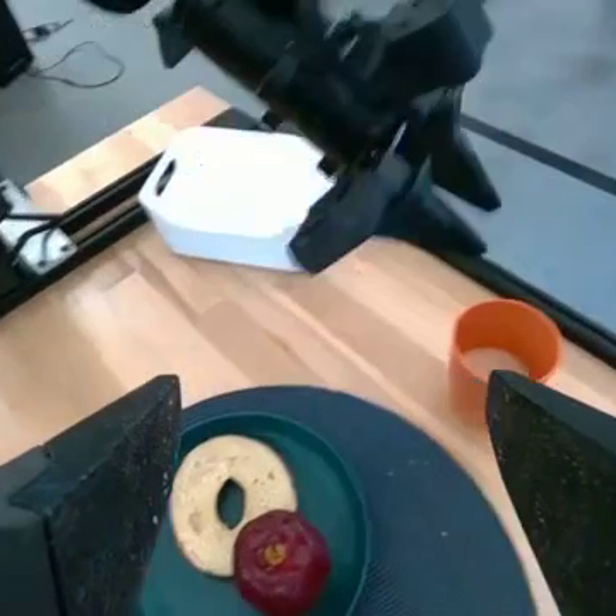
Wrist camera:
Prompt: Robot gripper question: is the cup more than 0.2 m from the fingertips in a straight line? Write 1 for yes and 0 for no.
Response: 1

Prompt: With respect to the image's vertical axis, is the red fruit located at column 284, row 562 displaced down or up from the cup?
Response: down

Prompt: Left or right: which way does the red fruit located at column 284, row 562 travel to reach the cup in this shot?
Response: right

